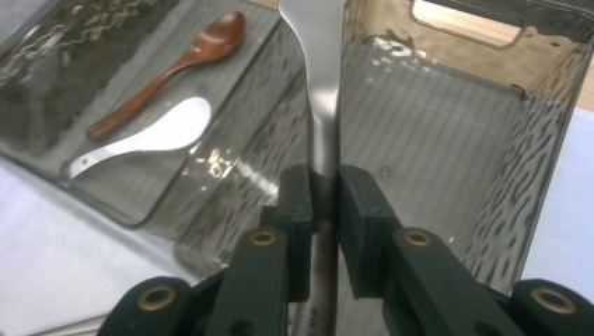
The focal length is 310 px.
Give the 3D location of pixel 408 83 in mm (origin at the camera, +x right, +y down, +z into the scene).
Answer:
(100, -76, 273)

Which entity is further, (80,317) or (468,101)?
(468,101)

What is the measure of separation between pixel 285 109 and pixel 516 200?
0.150 metres

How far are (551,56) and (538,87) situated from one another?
23 mm

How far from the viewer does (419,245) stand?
6.5cm

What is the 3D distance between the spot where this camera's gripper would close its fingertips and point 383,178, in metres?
0.140

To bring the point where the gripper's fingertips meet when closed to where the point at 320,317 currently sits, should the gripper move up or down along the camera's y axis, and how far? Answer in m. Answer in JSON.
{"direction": "down", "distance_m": 0.037}

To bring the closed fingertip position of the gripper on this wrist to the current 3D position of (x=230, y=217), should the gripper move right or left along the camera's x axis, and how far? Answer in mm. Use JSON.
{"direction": "left", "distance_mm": 52}

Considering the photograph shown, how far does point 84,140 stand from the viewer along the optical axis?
0.912 ft

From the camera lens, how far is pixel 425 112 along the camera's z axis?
0.853 ft

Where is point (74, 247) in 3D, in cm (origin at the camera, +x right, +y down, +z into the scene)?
(-17.8, 6.3, 24.2)

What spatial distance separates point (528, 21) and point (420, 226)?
0.167 m

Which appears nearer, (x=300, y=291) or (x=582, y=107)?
(x=300, y=291)

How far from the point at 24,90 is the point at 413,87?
319mm

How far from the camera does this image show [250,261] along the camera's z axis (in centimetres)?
6.1

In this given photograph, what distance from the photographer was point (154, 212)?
16.7cm

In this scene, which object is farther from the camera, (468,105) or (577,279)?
(468,105)

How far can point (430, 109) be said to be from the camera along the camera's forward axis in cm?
26.0

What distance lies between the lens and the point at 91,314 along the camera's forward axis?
221 millimetres

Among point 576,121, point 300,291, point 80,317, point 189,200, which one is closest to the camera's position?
point 300,291

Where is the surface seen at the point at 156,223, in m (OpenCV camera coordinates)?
(-0.079, 0.031, 0.172)

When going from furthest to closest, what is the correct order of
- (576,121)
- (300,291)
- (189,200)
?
(576,121) → (189,200) → (300,291)

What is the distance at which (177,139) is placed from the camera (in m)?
0.250

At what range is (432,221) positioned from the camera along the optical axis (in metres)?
0.225

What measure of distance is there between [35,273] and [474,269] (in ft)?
1.045

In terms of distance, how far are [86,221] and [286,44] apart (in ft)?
0.715

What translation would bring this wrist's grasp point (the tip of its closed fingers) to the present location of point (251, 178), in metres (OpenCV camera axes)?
(-0.039, 0.000, 0.089)
